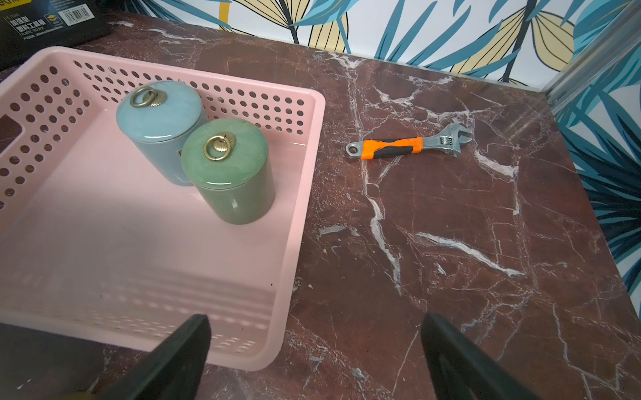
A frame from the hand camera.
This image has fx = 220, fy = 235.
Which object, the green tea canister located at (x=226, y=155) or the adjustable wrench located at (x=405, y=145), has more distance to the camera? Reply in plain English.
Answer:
That would be the adjustable wrench.
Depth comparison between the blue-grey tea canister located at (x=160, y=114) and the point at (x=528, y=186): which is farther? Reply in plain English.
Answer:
The point at (x=528, y=186), I'd say.
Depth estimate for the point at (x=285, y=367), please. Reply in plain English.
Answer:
Somewhere near 21.3 cm.
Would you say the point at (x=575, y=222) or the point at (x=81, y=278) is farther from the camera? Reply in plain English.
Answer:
I think the point at (x=575, y=222).
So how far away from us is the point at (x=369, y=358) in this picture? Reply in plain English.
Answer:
About 22.0 cm from the camera.
